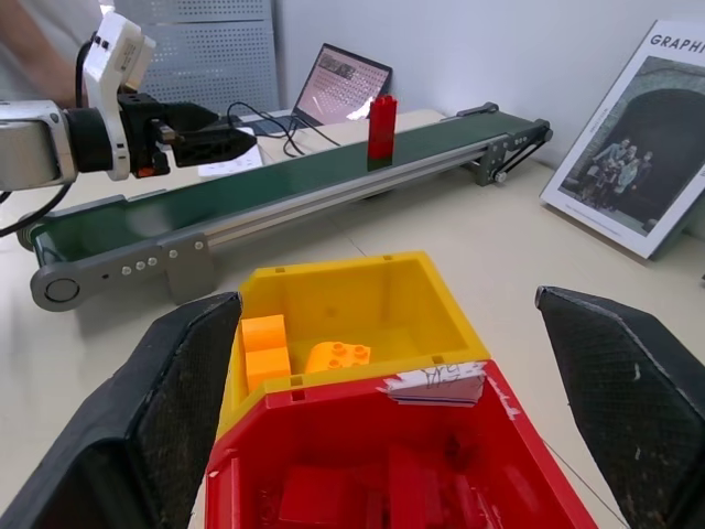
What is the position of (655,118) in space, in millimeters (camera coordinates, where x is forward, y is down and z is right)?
(518, -176, 371)

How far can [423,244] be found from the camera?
525 mm

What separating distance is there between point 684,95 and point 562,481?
20.05 inches

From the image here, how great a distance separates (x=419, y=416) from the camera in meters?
0.258

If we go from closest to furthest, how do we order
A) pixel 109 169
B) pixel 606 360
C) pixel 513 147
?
pixel 606 360 → pixel 109 169 → pixel 513 147

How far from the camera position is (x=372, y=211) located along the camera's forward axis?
583 mm

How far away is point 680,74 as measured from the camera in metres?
0.504

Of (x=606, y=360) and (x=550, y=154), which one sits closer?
(x=606, y=360)

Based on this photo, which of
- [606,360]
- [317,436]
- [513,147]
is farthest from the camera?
[513,147]

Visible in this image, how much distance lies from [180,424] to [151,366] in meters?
0.011

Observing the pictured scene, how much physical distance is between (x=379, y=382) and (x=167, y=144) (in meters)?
0.269

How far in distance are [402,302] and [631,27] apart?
0.536 metres

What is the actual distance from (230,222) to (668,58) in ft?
1.792

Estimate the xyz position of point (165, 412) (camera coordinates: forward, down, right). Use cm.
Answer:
(6.4, 2.2, -2.7)

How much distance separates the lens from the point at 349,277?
0.354m

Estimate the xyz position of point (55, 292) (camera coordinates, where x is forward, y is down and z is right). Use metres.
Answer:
(0.328, 0.022, -0.223)

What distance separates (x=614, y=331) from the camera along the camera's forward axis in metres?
0.075

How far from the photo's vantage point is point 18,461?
0.939ft

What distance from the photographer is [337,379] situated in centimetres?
24.1

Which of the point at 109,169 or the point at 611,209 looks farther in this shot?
the point at 611,209

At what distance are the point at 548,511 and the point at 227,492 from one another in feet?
0.515

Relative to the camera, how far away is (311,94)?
4.701 feet

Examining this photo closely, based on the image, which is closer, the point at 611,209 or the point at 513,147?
the point at 611,209
